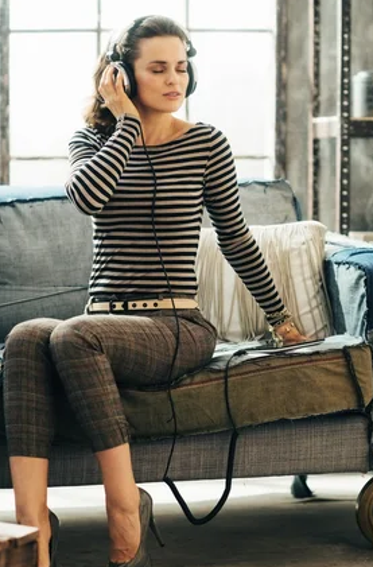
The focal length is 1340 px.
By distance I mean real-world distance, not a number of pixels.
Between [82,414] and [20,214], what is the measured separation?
986 millimetres

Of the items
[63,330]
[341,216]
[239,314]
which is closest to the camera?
[63,330]

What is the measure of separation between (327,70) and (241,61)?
1.04 feet

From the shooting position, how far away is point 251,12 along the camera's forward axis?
192 inches

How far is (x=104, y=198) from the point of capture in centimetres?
314

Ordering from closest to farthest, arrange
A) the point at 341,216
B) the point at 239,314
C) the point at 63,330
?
1. the point at 63,330
2. the point at 239,314
3. the point at 341,216

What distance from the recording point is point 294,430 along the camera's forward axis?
10.7 feet

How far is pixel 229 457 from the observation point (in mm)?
3192

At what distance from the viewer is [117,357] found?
118 inches

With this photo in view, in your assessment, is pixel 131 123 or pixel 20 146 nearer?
pixel 131 123

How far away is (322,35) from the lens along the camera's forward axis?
4.84m

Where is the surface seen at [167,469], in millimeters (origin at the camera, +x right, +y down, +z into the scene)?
(-45, 441, 3169)

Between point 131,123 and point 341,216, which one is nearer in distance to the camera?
point 131,123

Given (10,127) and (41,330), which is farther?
(10,127)

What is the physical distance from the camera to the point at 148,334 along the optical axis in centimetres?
305

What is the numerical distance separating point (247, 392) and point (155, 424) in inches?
9.3

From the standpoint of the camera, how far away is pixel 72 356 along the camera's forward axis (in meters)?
2.92

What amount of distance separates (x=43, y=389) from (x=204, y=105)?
7.10ft

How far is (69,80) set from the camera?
4.79 metres

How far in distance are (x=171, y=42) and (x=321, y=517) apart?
1377mm

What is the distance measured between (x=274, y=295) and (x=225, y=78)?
5.55 feet

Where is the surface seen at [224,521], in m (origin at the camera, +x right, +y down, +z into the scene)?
(0.10, 0.65, 3.66)

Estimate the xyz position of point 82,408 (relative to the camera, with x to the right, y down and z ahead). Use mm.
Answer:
(-227, 274, 2922)
